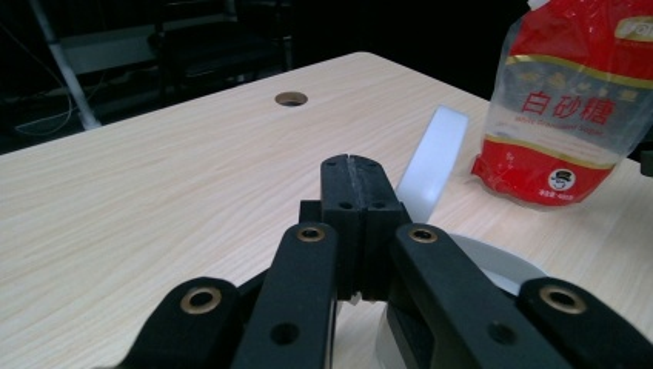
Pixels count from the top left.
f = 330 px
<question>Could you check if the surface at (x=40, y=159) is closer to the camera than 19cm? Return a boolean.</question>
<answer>false</answer>
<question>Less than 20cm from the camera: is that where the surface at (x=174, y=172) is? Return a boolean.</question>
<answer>false</answer>
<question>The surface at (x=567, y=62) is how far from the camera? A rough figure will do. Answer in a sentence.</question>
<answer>It's roughly 27cm from the lens.</answer>
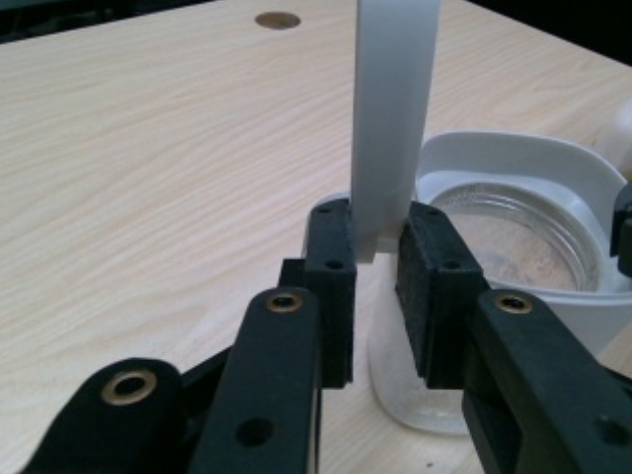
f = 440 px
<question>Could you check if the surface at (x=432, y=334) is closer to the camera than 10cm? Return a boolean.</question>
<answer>true</answer>
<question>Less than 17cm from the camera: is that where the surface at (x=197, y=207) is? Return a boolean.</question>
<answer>false</answer>
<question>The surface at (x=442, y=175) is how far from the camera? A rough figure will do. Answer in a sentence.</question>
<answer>It's roughly 16cm from the lens.</answer>
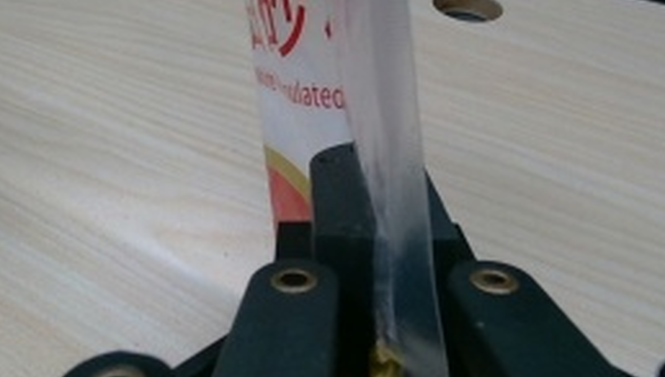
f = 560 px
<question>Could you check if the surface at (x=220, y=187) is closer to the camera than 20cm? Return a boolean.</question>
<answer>false</answer>
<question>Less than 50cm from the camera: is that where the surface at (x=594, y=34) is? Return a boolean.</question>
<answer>true</answer>
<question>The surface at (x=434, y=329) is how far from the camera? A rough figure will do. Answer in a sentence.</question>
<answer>It's roughly 7cm from the lens.</answer>
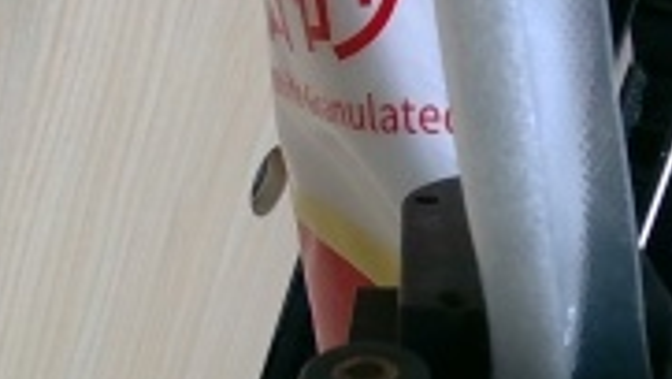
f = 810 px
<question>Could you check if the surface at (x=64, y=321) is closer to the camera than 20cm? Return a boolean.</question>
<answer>false</answer>
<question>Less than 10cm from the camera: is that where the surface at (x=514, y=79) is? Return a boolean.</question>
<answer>true</answer>
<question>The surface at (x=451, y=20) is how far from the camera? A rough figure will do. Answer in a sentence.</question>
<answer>It's roughly 8cm from the lens.</answer>
